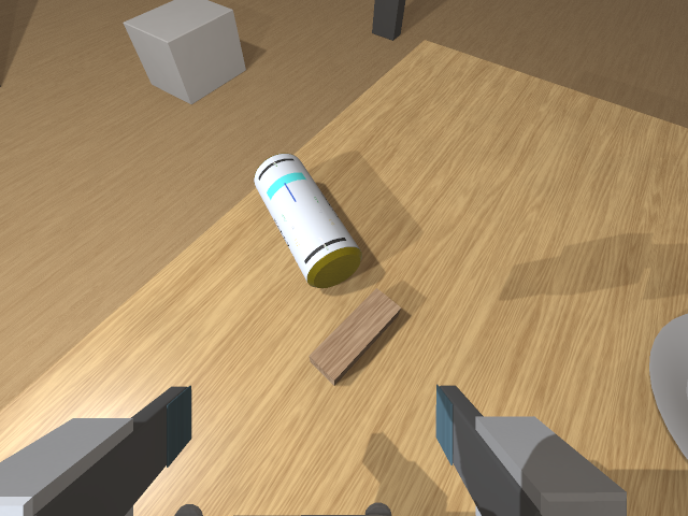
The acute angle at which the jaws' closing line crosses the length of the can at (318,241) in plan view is 62 degrees.
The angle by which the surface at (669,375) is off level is 20 degrees.
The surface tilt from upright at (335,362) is 90 degrees.
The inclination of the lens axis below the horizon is 57 degrees.
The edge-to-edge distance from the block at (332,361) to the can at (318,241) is 2.5 centimetres.
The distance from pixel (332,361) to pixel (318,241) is 9.5 centimetres.
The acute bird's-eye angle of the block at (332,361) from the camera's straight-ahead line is 41 degrees.
